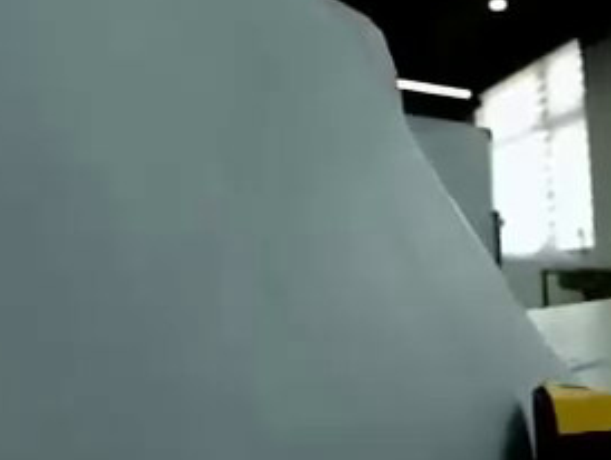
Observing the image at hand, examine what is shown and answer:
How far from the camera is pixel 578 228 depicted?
10.241 ft

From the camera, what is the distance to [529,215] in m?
3.860

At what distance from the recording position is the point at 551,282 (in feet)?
10.394

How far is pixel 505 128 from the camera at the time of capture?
14.184 ft

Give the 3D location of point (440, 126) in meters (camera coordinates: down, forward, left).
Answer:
(-0.358, 1.544, -0.460)

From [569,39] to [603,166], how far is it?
1.235 m

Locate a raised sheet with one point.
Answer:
(177, 298)

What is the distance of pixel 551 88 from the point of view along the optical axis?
3550 millimetres

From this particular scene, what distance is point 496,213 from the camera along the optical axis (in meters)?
1.567

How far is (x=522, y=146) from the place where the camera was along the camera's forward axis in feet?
13.081

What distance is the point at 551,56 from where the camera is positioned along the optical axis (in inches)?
139.50

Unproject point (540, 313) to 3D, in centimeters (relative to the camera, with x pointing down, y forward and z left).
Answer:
(22.4, 106.0, -57.1)
